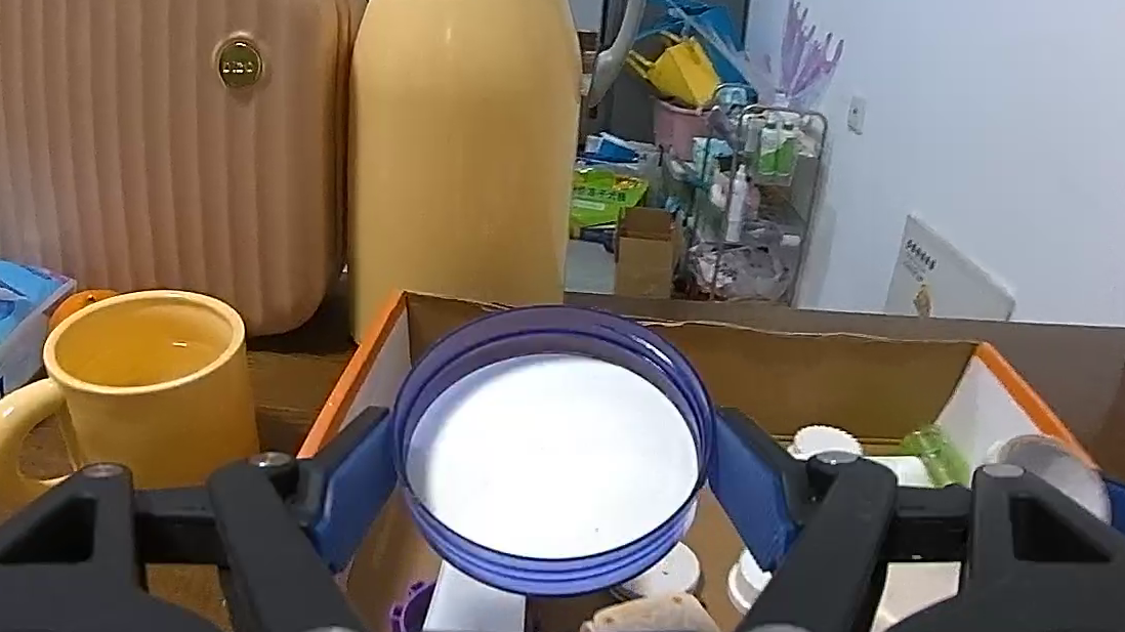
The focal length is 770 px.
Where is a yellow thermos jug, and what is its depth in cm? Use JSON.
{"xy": [460, 107], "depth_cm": 40.4}
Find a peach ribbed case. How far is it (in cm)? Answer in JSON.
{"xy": [127, 125], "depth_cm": 39.0}
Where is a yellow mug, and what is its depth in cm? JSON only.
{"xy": [152, 395], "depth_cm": 26.7}
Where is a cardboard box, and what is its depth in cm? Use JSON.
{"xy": [764, 347], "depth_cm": 39.2}
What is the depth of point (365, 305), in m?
0.453
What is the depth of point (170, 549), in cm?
9.0
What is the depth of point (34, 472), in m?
0.304
